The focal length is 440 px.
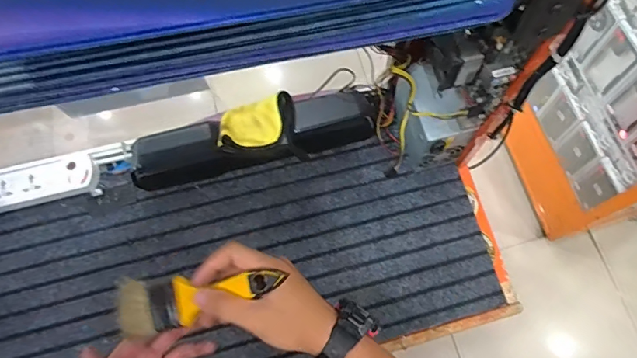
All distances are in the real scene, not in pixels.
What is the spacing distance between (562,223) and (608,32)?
69.0cm

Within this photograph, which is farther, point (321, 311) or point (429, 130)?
point (429, 130)

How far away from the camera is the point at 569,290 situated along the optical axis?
1434 mm

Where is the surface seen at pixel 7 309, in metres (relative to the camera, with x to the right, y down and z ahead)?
(-0.505, 0.213, 0.781)

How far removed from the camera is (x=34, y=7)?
0.264 meters

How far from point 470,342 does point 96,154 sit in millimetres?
1297

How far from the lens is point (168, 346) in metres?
0.509

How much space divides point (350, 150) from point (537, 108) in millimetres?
809

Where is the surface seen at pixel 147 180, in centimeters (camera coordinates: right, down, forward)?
(-28.9, 0.2, 78.7)

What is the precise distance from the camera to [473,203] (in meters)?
0.787

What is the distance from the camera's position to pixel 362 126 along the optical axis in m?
0.816

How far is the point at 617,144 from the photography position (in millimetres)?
1015

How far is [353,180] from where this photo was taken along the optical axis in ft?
2.665

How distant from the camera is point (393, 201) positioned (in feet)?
2.611

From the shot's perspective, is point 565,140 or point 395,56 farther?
point 565,140

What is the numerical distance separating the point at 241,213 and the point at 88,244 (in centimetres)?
26.6

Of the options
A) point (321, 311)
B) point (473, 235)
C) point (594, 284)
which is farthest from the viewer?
point (594, 284)

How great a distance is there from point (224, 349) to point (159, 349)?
23.4 cm

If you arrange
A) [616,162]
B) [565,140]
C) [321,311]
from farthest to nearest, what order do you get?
1. [565,140]
2. [616,162]
3. [321,311]

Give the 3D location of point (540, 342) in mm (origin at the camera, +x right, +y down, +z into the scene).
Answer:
(766, 562, 1443)

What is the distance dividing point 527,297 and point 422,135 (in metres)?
1.073

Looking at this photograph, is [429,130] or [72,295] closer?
[429,130]

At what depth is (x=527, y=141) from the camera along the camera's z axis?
56.65 inches
